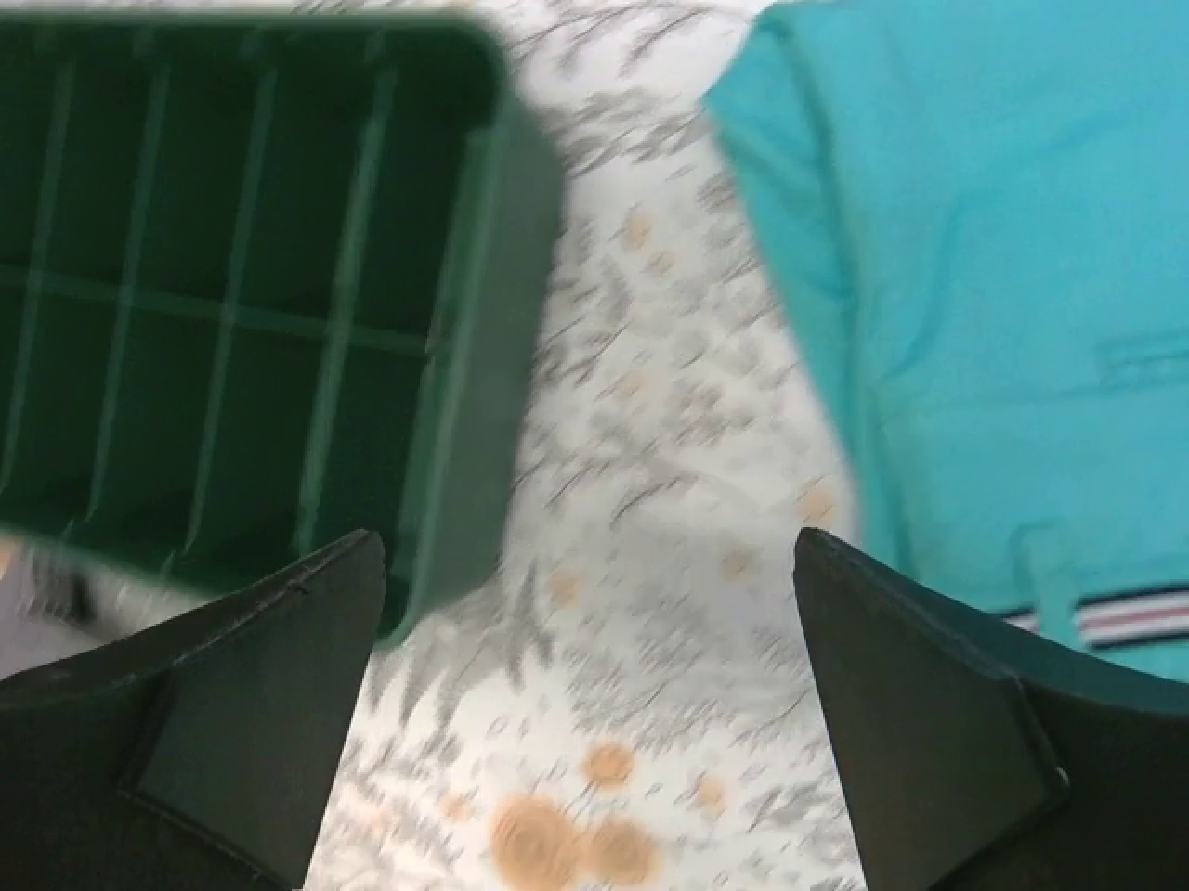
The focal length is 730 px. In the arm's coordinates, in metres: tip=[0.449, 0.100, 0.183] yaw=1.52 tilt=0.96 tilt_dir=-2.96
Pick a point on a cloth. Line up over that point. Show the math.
Cloth: at (959, 175)
Where the gripper would land: (718, 516)
Gap right in the image ≈ 0.092 m
Gap up in the image ≈ 0.125 m
Image right, in the arm's axes = (cos(yaw), sin(yaw)) = (cos(1.52), sin(1.52)) = (0.051, 0.999)
Image up, in the arm's axes = (-sin(yaw), cos(yaw)) = (-0.999, 0.051)
Move = gap right * image right + gap up * image up = 0.092 * (0.051, 0.999) + 0.125 * (-0.999, 0.051) = (-0.120, 0.098) m
Goal = tip + move = (0.449, 0.100) + (-0.120, 0.098) = (0.329, 0.198) m
Distance to move = sqrt((-0.120)^2 + 0.098^2) = 0.155 m
Lined up to begin with (within 0.02 m)? 0.155 >= 0.02, so no
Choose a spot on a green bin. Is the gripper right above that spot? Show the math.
Green bin: at (279, 223)
Where the gripper would land: (718, 516)
Gap right in the image ≈ -0.182 m
Gap up in the image ≈ 0.128 m
Image right, in the arm's axes = (cos(yaw), sin(yaw)) = (cos(1.52), sin(1.52)) = (0.051, 0.999)
Image up, in the arm's axes = (-sin(yaw), cos(yaw)) = (-0.999, 0.051)
Move = gap right * image right + gap up * image up = -0.182 * (0.051, 0.999) + 0.128 * (-0.999, 0.051) = (-0.137, -0.175) m
Goal = tip + move = (0.449, 0.100) + (-0.137, -0.175) = (0.312, -0.075) m
Distance to move = sqrt((-0.137)^2 + (-0.175)^2) = 0.222 m
Lined up (within 0.02 m)? 0.222 >= 0.02, so no
